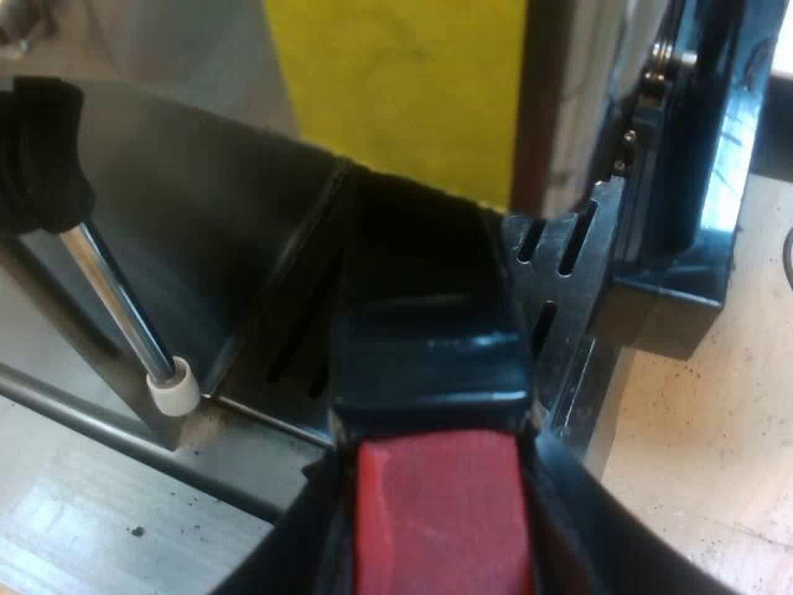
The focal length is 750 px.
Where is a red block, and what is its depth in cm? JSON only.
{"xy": [441, 523], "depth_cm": 9.6}
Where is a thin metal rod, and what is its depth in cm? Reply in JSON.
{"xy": [87, 247], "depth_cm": 17.0}
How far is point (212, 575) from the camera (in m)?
0.231
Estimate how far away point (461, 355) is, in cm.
10.3
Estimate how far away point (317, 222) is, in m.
0.291
